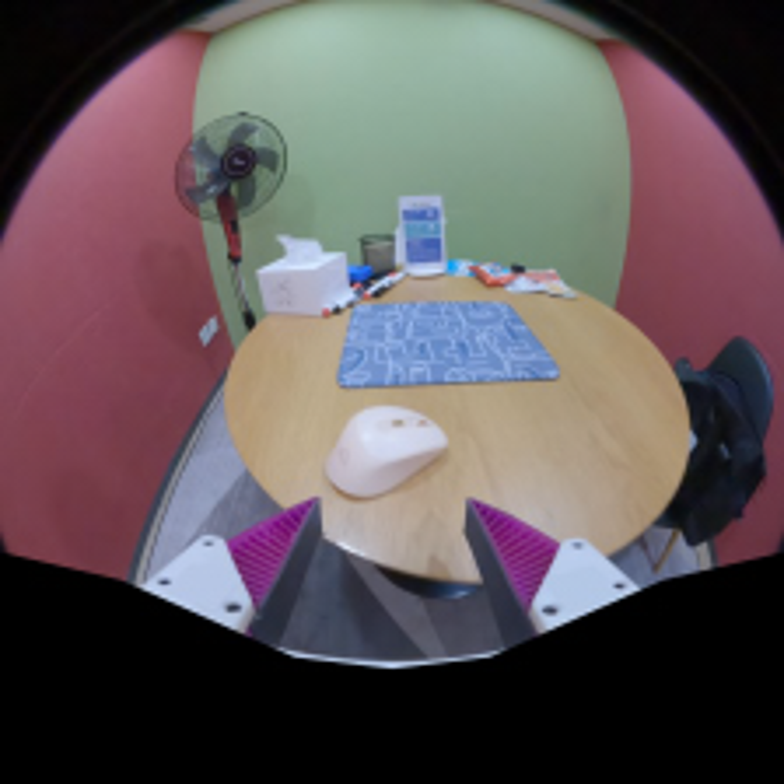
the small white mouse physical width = 3.6 in
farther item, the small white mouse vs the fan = the fan
